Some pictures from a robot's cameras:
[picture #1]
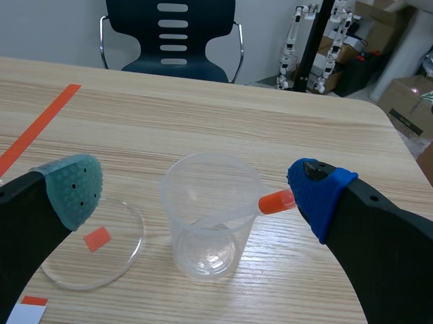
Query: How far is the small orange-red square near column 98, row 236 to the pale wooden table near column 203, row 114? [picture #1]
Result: Looks like 234 mm.
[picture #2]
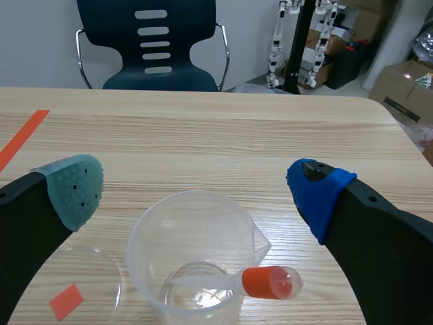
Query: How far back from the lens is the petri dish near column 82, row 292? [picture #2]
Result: Estimated at 217 mm.
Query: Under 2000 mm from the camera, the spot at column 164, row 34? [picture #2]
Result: yes
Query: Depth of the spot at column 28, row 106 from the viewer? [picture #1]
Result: I'd say 388 mm.
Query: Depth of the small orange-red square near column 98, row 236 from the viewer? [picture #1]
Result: About 258 mm.
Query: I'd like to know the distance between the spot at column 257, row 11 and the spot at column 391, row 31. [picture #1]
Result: Around 1059 mm, point to point.
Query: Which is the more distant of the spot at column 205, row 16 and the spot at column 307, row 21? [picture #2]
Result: The spot at column 307, row 21 is further.
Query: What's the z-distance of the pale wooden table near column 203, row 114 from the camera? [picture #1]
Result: Roughly 415 mm from the viewpoint.
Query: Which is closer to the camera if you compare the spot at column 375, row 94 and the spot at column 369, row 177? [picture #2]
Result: The spot at column 369, row 177 is nearer the lens.
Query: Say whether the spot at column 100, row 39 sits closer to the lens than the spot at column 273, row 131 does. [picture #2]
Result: no
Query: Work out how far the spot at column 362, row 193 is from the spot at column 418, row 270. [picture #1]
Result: ~25 mm
